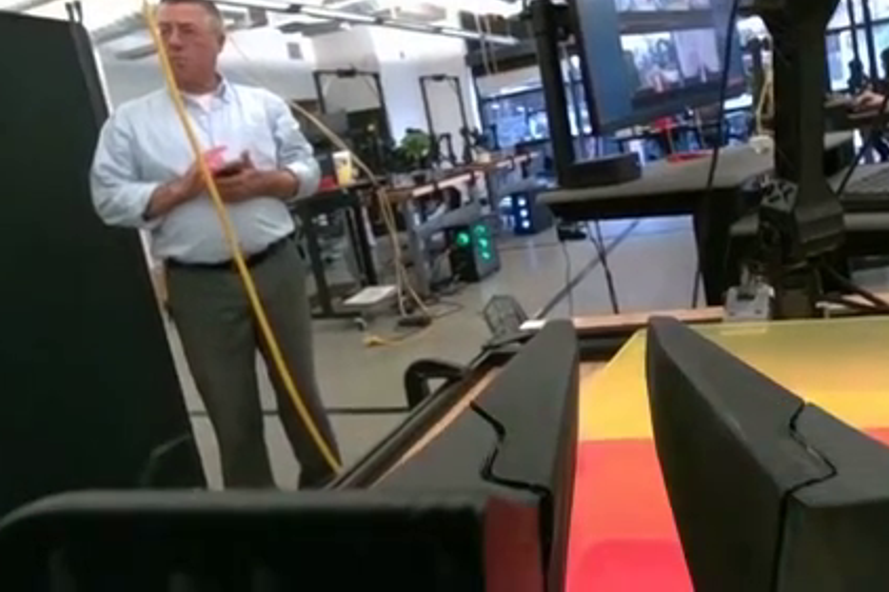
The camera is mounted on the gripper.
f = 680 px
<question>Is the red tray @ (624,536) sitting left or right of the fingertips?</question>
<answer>Right!</answer>
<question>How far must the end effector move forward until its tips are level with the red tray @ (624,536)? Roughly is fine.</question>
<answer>About 26 centimetres along the axis.</answer>
